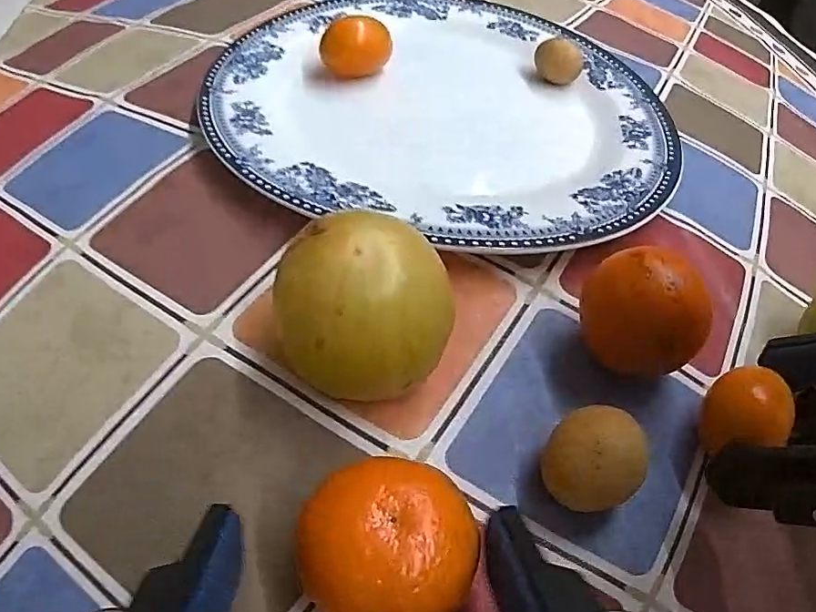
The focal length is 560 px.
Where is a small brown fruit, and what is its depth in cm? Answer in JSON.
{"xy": [595, 459], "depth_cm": 12.6}
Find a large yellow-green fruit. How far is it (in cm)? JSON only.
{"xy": [362, 306], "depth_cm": 12.5}
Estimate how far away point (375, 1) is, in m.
0.273
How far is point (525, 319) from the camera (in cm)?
17.3
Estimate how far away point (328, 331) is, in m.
0.127
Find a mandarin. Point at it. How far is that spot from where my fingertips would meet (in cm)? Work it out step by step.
Where the fingertips would meet: pixel (361, 522), depth ≈ 13.1 cm
Mandarin: pixel (388, 547), depth ≈ 10.4 cm
Ahead = object depth - fingertip depth = 10.4 - 13.1 = -2.7 cm
Right of the fingertips ≈ 0.5 cm
Down from the fingertips ≈ -0.2 cm
Straight-line distance = √(ahead² + right² + down²) = √((-2.7)² + 0.5² + (-0.2)²) = 2.8 cm
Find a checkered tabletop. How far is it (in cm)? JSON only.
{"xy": [24, 341], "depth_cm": 16.5}
